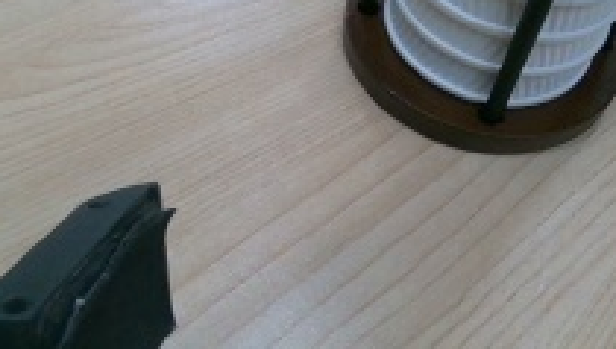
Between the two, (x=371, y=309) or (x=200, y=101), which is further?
(x=200, y=101)

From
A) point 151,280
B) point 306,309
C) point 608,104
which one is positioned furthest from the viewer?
point 608,104

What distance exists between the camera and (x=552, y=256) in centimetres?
19.9

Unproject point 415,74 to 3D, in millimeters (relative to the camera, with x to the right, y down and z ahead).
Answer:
(38, -35, 224)

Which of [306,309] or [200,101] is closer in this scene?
[306,309]

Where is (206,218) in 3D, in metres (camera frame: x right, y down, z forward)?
(-0.031, 0.014, 0.199)

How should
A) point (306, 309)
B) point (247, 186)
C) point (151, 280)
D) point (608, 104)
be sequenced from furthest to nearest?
point (608, 104) > point (247, 186) > point (306, 309) > point (151, 280)

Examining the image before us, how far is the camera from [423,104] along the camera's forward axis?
218 mm

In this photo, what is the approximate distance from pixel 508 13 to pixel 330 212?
0.267 ft

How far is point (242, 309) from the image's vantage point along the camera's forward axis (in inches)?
7.21

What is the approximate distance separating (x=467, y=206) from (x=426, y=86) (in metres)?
0.045

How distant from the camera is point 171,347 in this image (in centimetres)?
17.6

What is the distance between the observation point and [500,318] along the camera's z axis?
186mm

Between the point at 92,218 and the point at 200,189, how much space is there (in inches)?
4.73

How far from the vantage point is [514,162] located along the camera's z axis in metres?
0.220

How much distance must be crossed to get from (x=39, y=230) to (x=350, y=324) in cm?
9.6

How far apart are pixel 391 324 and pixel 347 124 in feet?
0.243

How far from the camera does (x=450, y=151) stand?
0.221 metres

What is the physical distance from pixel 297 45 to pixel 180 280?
104 millimetres

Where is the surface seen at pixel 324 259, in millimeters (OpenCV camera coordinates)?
(5, 26, 194)

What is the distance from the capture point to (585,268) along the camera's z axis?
197 mm

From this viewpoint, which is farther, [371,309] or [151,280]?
[371,309]

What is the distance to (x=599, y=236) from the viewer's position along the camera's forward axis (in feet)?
0.672
